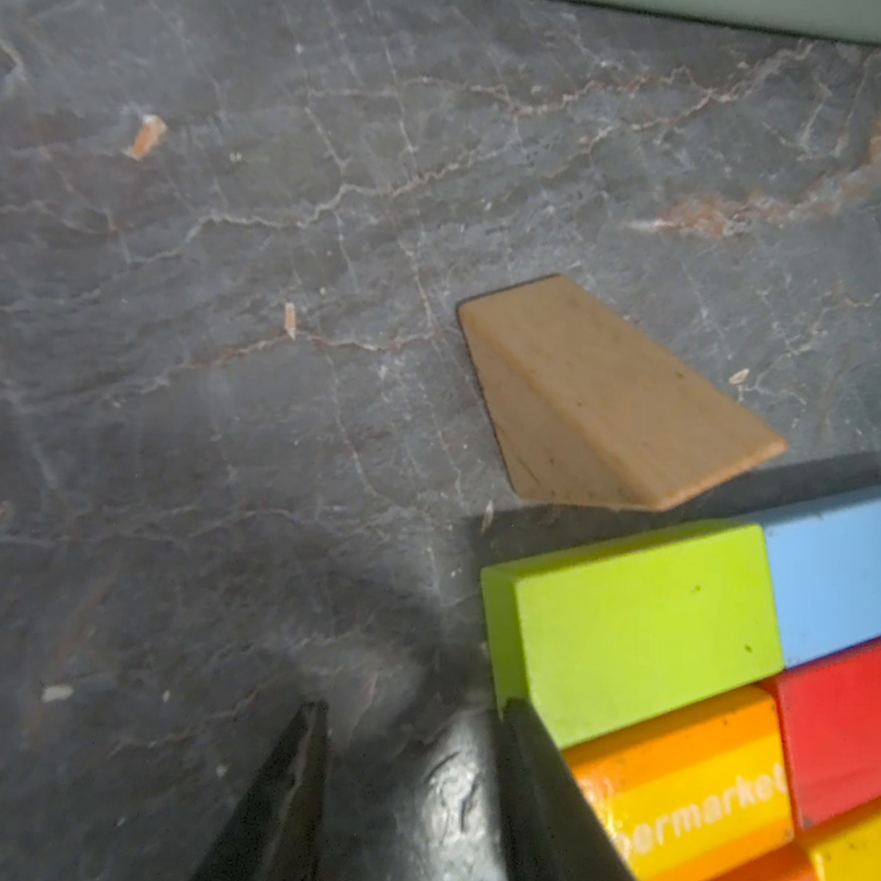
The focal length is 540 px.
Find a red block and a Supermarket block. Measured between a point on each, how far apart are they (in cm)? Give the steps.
Red block: pixel (878, 721), depth: about 12.2 cm
Supermarket block: pixel (685, 787), depth: about 10.5 cm
Offset across the image: about 5.3 cm
Depth offset = 12.2 - 10.5 = 1.7 cm
Total distance = sqrt(offset across the image^2 + depth offset^2) = sqrt(5.3^2 + 1.7^2) = 5.6 cm
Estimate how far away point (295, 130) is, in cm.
10.6
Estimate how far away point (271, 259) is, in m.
0.10
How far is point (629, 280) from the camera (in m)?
0.13
